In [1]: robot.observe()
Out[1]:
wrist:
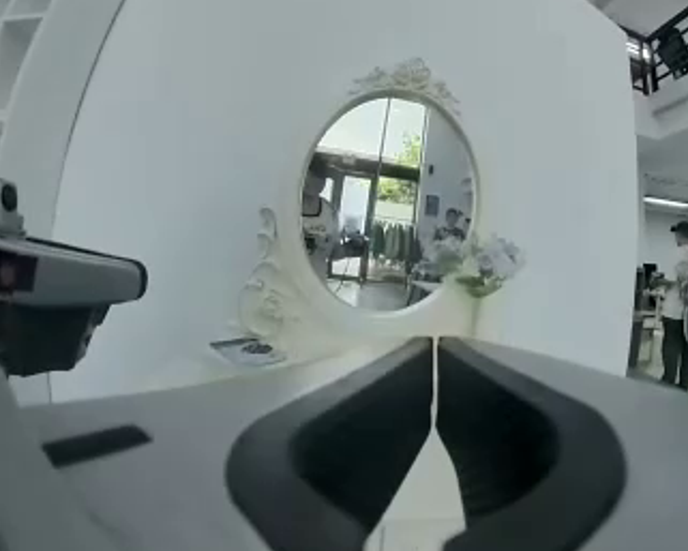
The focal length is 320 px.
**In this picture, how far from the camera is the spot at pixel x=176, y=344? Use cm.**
85.4

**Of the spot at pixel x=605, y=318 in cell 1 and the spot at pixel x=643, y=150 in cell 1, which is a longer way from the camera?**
spot at pixel x=643, y=150 in cell 1

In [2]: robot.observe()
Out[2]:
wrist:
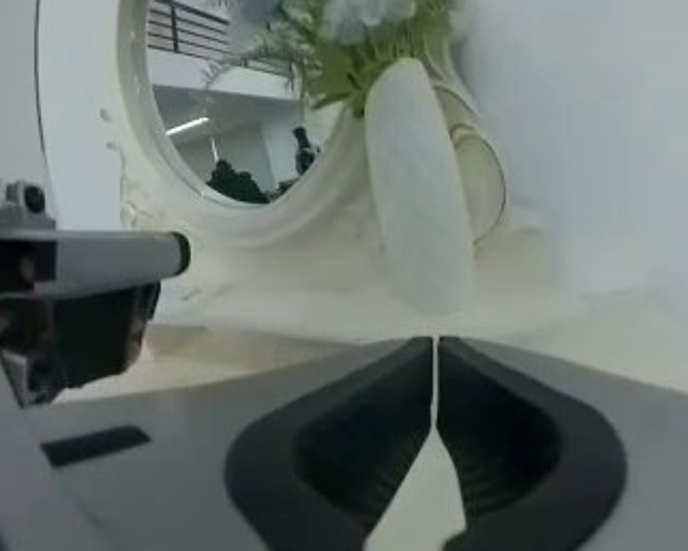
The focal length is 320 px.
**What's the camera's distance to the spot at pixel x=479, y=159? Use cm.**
28.5

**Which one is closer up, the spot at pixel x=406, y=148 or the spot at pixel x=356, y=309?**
spot at pixel x=406, y=148

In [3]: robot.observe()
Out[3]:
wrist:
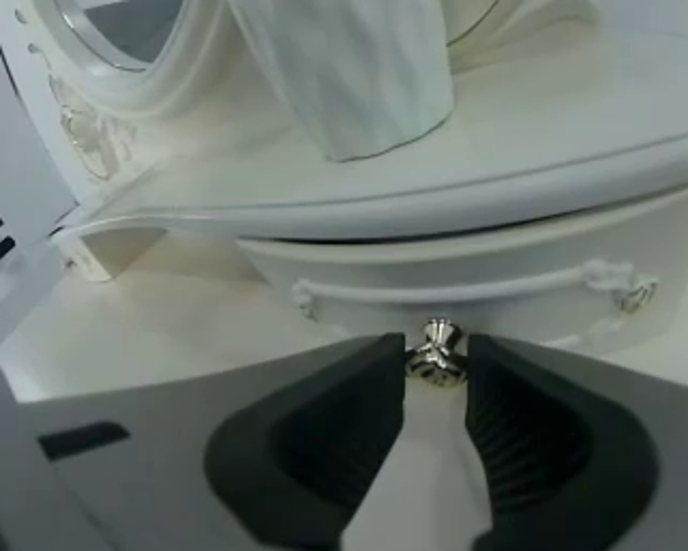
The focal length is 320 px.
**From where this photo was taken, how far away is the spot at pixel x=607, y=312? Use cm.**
9.8

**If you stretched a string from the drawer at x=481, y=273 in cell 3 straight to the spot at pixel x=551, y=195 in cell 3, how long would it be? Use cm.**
3.9

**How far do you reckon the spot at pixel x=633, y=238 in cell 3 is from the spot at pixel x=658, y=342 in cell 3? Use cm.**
7.4

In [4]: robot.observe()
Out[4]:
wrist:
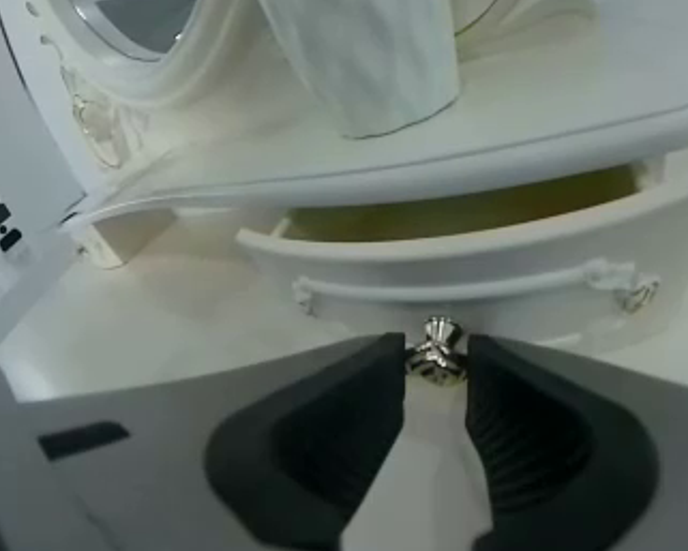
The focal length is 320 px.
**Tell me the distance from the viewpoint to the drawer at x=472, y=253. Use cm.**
9.1

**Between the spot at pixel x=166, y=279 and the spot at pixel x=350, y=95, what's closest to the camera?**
spot at pixel x=350, y=95

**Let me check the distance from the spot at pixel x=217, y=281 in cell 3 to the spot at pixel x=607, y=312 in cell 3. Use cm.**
28.5

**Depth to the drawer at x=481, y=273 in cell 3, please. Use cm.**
9.5

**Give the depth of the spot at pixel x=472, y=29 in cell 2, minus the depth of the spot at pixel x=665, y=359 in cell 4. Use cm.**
14.3

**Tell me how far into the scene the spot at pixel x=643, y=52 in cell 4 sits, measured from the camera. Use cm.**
11.5

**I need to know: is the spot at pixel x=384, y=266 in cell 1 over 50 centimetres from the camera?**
yes

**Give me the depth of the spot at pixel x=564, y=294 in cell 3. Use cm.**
9.5

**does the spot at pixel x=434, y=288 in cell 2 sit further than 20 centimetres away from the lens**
yes

